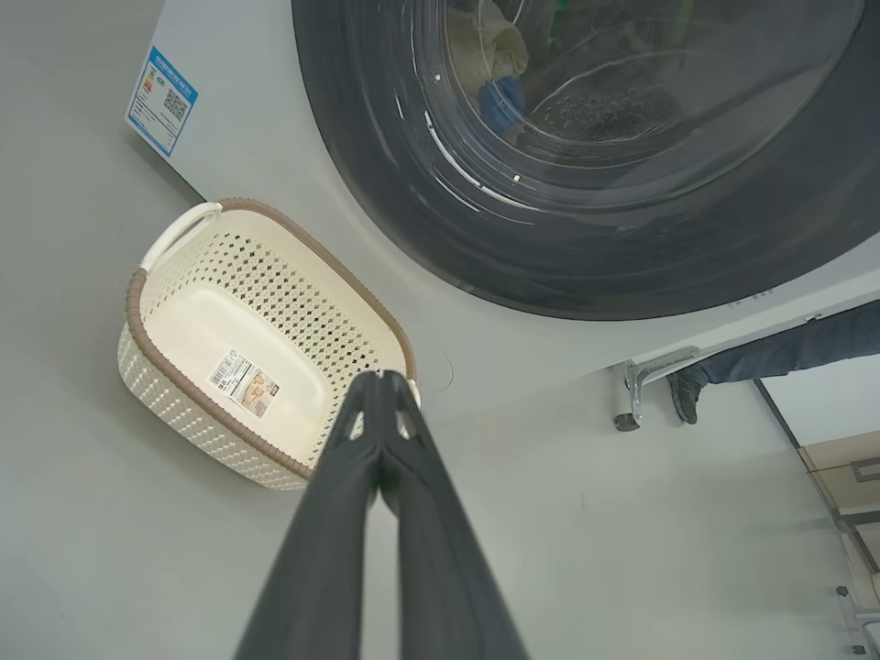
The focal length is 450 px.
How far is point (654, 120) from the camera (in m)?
0.381
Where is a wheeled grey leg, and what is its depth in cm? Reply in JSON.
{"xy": [657, 368], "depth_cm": 127.3}
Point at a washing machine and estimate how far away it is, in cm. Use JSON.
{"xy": [612, 181], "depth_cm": 41.2}
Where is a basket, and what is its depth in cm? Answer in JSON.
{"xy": [254, 333], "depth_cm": 57.8}
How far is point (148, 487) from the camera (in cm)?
43.5
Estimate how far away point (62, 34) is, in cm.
57.8
